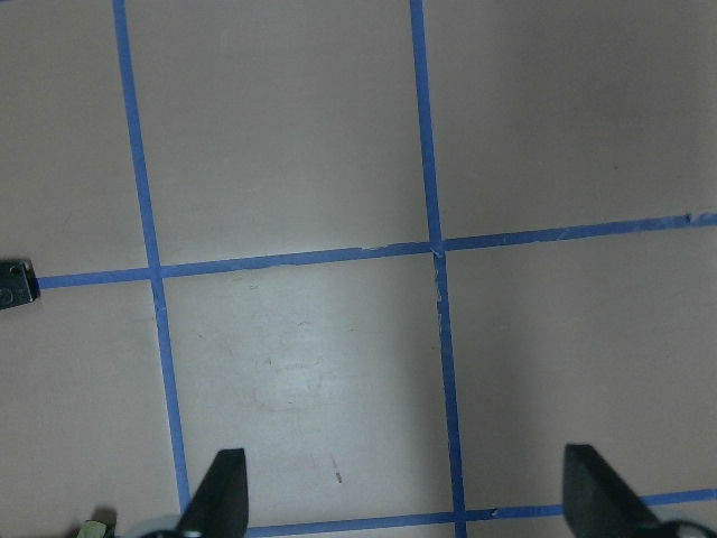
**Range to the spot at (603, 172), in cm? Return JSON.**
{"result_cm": 42.4}

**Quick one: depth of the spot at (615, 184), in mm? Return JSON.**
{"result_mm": 424}

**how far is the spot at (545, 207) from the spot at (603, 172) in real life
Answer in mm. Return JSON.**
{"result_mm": 55}

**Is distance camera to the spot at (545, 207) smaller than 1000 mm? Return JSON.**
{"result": true}

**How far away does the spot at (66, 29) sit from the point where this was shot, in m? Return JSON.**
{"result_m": 0.424}

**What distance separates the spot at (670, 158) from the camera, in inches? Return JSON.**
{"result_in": 16.6}

